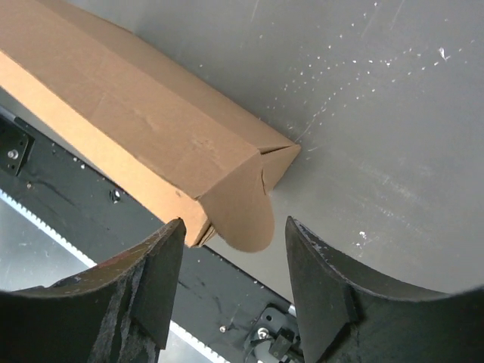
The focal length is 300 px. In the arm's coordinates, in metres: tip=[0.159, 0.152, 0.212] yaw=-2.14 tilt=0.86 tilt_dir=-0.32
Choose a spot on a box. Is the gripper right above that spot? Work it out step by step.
Box: pixel (190, 154)
Going straight down, the gripper lands at: (234, 224)
Gap right in the picture ≈ -0.016 m
Gap up in the picture ≈ 0.034 m
Picture right, in the arm's axes = (cos(yaw), sin(yaw)) = (cos(-2.14), sin(-2.14)) = (-0.539, -0.842)
Picture up, in the arm's axes = (-sin(yaw), cos(yaw)) = (0.842, -0.539)
Move = gap right × picture right + gap up × picture up = -0.016 × (-0.539, -0.842) + 0.034 × (0.842, -0.539) = (0.037, -0.005) m
New position = tip + move = (0.159, 0.152) + (0.037, -0.005) = (0.196, 0.147) m
Length of the move = √(0.037² + (-0.005)²) = 0.037 m
Lined up (within 0.02 m)? 0.037 ≥ 0.02, so no
